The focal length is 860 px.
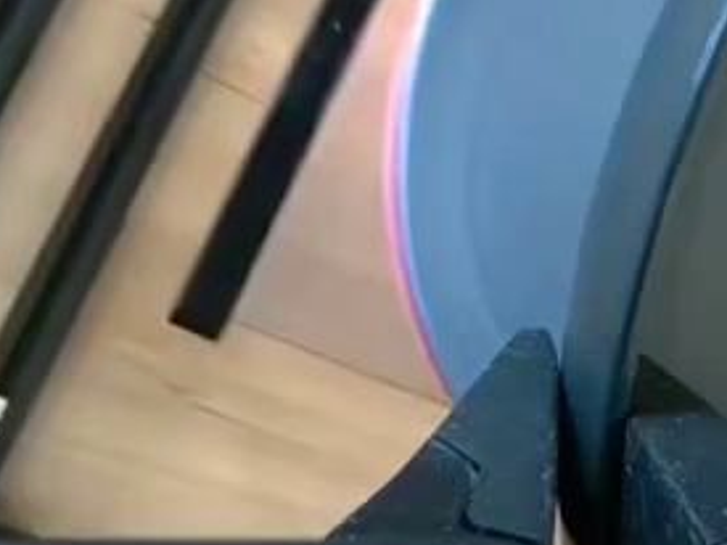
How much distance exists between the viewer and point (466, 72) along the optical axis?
177mm

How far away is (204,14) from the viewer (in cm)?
34.6

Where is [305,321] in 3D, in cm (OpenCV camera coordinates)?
(-1.3, 1.2, 21.6)

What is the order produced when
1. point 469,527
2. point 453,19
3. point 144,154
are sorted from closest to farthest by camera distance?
point 469,527 → point 453,19 → point 144,154

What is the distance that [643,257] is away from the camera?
7.7 centimetres

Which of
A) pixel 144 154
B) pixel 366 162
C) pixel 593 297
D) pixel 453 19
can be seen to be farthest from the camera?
pixel 144 154

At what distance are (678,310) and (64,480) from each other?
0.288 metres

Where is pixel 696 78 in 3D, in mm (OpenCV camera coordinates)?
(30, -18, 73)

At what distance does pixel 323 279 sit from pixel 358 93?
0.047 m

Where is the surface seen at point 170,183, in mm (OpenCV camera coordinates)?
(-74, -35, 352)

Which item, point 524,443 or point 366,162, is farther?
point 366,162

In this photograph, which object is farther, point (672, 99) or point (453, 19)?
point (453, 19)

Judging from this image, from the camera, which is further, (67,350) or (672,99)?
(67,350)

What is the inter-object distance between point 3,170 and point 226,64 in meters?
0.091

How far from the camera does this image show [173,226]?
352 millimetres

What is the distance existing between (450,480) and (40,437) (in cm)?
30.6

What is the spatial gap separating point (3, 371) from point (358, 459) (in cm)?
13.8

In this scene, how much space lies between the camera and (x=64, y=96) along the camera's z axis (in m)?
0.342

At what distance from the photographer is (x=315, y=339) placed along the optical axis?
0.713 feet

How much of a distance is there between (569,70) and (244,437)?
0.225m

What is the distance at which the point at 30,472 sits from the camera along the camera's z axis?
1.127ft

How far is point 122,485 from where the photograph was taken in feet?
1.149

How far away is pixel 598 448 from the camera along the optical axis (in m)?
0.084
